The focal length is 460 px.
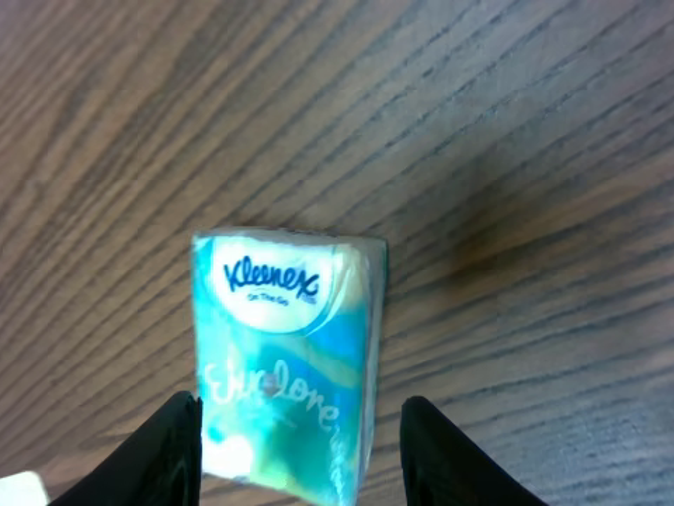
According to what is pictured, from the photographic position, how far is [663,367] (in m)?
0.12

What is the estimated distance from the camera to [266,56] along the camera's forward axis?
13.8 cm

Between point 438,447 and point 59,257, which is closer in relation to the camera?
point 438,447

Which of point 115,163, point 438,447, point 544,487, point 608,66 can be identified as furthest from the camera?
point 115,163

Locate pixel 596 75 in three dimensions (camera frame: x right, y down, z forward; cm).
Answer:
(6.3, -4.3, 11.3)

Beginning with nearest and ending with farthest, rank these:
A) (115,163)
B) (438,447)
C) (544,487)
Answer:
(438,447), (544,487), (115,163)

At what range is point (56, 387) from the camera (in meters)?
0.19

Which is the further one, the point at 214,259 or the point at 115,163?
the point at 115,163

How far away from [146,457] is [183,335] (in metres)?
0.10

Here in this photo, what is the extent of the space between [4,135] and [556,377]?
0.22 metres

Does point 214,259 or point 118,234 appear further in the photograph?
point 118,234

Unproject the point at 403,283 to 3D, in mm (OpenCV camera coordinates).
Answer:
(20, 9, 136)

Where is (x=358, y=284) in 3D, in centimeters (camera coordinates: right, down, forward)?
(0.5, 0.8, 11.3)

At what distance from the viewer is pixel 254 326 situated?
120 millimetres

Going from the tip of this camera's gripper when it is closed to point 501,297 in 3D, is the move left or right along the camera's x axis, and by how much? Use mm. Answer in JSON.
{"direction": "right", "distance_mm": 51}

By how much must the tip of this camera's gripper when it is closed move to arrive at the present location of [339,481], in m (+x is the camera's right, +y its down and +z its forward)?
(0.006, 0.026, 0.026)

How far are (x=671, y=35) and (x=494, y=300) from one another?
74 mm

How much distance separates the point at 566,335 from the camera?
0.12 metres

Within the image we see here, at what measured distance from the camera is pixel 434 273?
133 mm

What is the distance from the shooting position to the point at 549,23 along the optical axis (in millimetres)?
114

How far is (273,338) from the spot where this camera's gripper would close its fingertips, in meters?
0.03

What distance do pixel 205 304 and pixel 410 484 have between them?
0.07 meters

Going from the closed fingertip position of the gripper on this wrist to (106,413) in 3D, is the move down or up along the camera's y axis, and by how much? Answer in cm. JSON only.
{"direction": "down", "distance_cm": 3.3}

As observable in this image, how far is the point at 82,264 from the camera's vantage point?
17.5 cm

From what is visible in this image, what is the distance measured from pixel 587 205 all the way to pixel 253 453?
0.11 meters

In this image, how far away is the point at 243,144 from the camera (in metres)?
0.14
